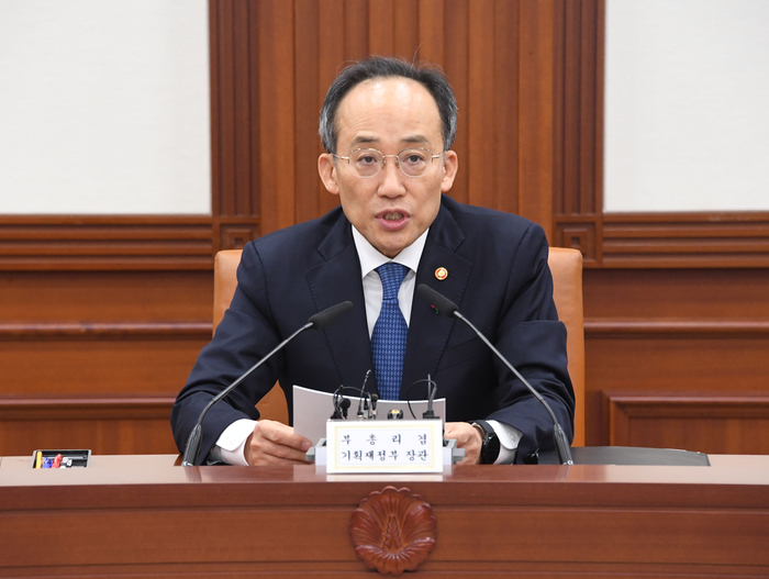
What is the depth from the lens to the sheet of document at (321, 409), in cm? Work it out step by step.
Edges: (293, 411), (443, 424)
Physical size across the line of sight ≈ 18.4 cm
Size in the image = sqrt((443 - 293)^2 + (424 - 411)^2) = 151 px
Focal length ≈ 4580 px
Depth = focal length * physical size / size in the image = 4580 * 18.4 / 151 = 558.1 cm
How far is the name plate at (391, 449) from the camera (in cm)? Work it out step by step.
Edges: (326, 447), (442, 446)
Physical size across the line of sight ≈ 13.6 cm
Size in the image = sqrt((442 - 326)^2 + (447 - 446)^2) = 116 px
Depth = focal length * physical size / size in the image = 4580 * 13.6 / 116 = 537.0 cm
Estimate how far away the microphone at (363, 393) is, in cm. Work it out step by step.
Edges: (367, 370), (363, 419)
Physical size across the line of sight ≈ 6.0 cm
Size in the image = sqrt((367 - 363)^2 + (419 - 370)^2) = 49 px
Depth = focal length * physical size / size in the image = 4580 * 6.0 / 49 = 560.8 cm
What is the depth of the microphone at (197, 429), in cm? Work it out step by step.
Edges: (345, 300), (182, 465)
Physical size across the line of sight ≈ 28.2 cm
Size in the image = sqrt((345 - 182)^2 + (465 - 300)^2) = 232 px
Depth = focal length * physical size / size in the image = 4580 * 28.2 / 232 = 556.7 cm
